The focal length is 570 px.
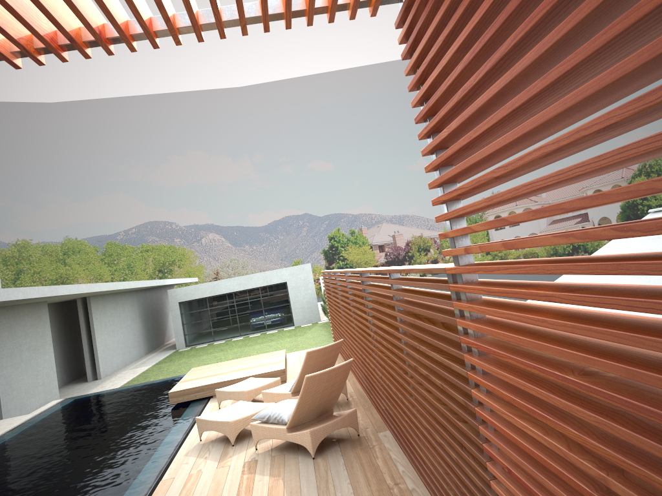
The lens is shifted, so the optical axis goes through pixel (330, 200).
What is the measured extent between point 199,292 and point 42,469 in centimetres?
1971

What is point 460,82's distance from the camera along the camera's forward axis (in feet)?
7.57

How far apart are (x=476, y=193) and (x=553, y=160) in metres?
0.77

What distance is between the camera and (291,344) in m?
20.1

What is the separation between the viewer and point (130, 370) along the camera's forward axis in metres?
21.4

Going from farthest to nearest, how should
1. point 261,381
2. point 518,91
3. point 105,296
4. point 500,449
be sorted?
point 105,296 → point 261,381 → point 500,449 → point 518,91

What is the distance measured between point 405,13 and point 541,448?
2.00 m

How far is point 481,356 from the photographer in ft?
8.70

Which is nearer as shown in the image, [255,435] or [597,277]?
[255,435]

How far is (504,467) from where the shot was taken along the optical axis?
247 centimetres

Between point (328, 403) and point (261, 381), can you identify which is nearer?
point (328, 403)

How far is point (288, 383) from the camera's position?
8.32 meters

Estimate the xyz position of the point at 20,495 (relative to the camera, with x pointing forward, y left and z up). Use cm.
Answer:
(632, 344, -327)

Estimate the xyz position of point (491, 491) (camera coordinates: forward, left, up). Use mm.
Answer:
(2805, -789, -1430)

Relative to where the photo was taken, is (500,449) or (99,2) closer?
(99,2)

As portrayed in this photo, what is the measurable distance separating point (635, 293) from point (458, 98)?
1075 millimetres

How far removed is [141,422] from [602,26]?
362 inches

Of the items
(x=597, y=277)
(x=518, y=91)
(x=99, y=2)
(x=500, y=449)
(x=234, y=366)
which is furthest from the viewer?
(x=597, y=277)

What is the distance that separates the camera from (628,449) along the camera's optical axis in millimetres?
1539

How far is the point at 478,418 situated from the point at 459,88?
164cm

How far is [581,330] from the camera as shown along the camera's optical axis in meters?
1.59

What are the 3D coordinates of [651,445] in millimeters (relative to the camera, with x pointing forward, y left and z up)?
(1348, -758, -581)

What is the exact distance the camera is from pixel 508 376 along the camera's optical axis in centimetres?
222
